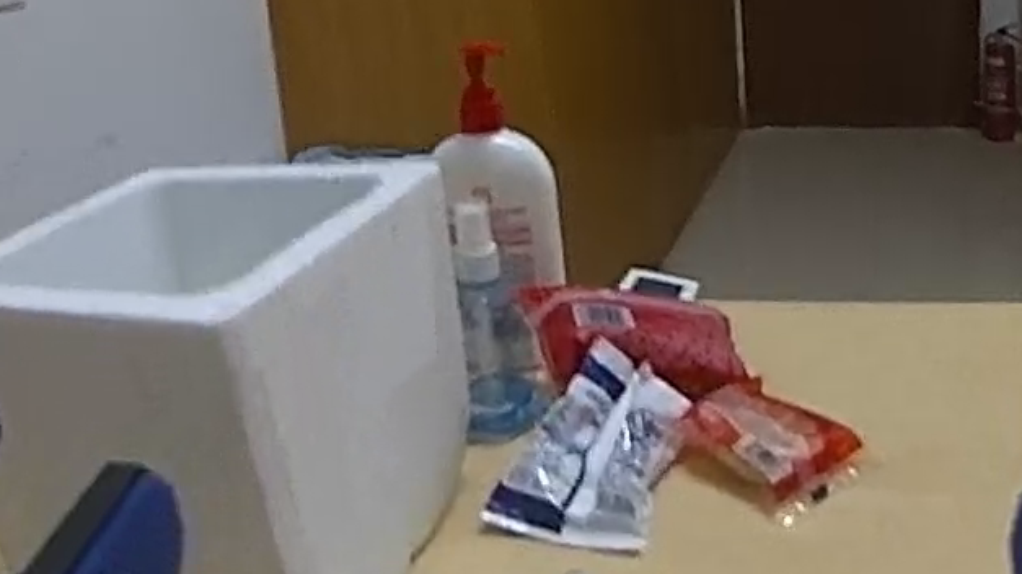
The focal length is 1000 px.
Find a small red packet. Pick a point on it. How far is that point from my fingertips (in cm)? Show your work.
Where the fingertips would meet: at (603, 462), depth ≈ 12.9 cm
Small red packet: at (781, 439), depth ≈ 45.8 cm
Ahead = object depth - fingertip depth = 45.8 - 12.9 = 32.9 cm
Right of the fingertips ≈ 8.7 cm
Down from the fingertips ≈ 8.3 cm
Straight-line distance = sqrt(ahead^2 + right^2 + down^2) = sqrt(32.9^2 + 8.7^2 + 8.3^2) = 35.0 cm
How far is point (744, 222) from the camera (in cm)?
316.0
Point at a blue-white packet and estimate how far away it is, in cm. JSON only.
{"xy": [592, 457], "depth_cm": 46.1}
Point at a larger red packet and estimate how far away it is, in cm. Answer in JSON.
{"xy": [639, 333], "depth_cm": 52.4}
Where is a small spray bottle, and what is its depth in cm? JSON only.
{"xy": [486, 325], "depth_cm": 51.9}
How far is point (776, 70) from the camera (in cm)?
426.9
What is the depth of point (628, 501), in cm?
44.2
